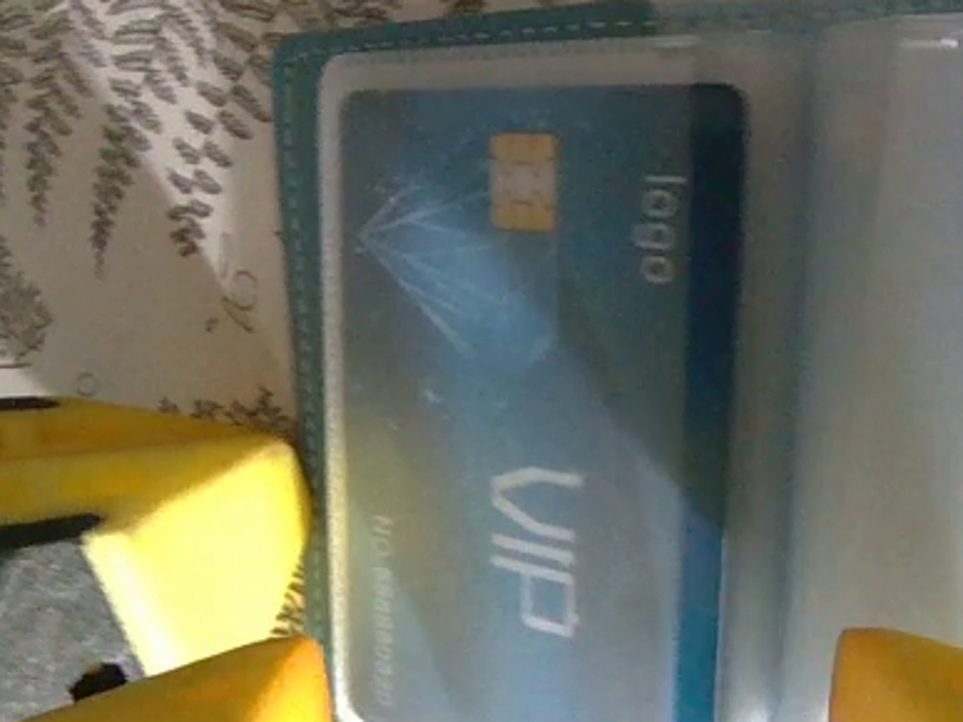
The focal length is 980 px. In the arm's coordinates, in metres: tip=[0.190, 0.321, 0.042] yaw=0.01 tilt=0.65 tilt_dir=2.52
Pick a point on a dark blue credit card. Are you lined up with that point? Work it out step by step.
Dark blue credit card: pixel (511, 469)
Spot straight below the gripper: (668, 619)
Error right in the picture ≈ -0.019 m
Error up in the picture ≈ 0.016 m
Picture right, in the arm's axes = (cos(yaw), sin(yaw)) = (cos(0.01), sin(0.01)) = (1.000, 0.010)
Picture up, in the arm's axes = (-sin(yaw), cos(yaw)) = (-0.010, 1.000)
Move = error right × picture right + error up × picture up = -0.019 × (1.000, 0.010) + 0.016 × (-0.010, 1.000) = (-0.019, 0.016) m
New position = tip + move = (0.190, 0.321) + (-0.019, 0.016) = (0.171, 0.337) m
Distance to move = √((-0.019)² + 0.016²) = 0.025 m
Lined up (within 0.02 m)? 0.025 ≥ 0.02, so no
